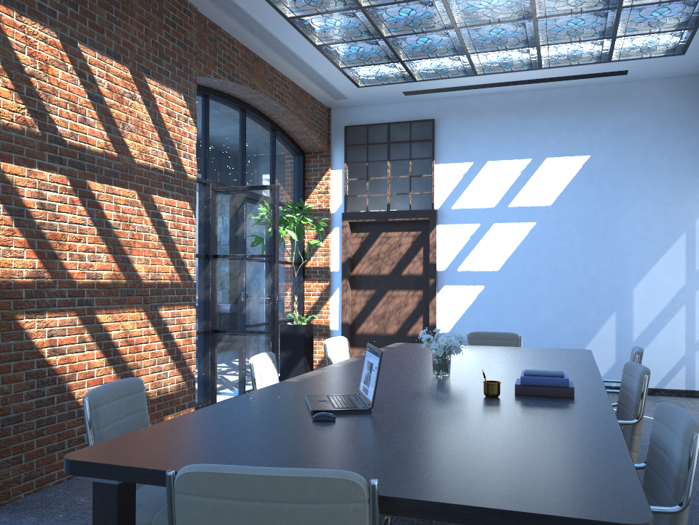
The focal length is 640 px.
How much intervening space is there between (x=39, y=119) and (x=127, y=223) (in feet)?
3.59

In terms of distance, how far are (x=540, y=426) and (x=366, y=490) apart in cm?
128

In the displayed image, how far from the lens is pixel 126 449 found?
7.25 feet

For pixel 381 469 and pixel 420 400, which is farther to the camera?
pixel 420 400

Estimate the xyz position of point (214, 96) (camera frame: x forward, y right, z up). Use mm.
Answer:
(7224, -1509, 1851)

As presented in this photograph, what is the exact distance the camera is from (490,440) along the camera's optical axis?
236cm

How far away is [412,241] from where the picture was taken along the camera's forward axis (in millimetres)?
9193

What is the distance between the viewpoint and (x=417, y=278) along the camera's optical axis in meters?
9.16

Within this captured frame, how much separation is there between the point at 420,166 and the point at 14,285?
610 cm

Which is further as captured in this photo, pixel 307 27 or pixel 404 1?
pixel 307 27

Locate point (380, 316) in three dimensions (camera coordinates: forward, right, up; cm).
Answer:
(931, 46, -78)

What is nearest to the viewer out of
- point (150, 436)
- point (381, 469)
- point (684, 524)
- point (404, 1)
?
point (381, 469)

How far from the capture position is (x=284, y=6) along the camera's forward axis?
614 cm

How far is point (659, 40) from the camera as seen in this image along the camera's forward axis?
6.97 metres

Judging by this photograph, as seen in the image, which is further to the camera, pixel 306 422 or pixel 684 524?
pixel 306 422

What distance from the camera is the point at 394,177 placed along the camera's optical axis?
9195mm

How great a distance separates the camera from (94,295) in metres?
4.75

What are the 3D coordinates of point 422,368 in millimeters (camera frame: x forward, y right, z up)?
(4416, 503, -731)

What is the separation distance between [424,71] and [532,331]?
366cm

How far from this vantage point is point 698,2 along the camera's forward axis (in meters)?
6.05

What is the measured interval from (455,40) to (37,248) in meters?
4.81

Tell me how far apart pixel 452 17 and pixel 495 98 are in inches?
104

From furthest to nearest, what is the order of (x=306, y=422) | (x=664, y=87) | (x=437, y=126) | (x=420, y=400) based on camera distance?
(x=437, y=126) > (x=664, y=87) > (x=420, y=400) > (x=306, y=422)
